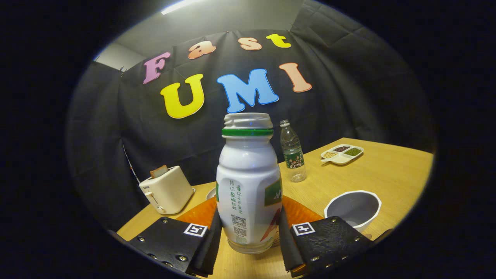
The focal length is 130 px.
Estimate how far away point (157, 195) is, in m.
0.252
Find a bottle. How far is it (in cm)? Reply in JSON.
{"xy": [248, 186], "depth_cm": 7.6}
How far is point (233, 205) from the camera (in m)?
0.080
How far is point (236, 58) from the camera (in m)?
0.696
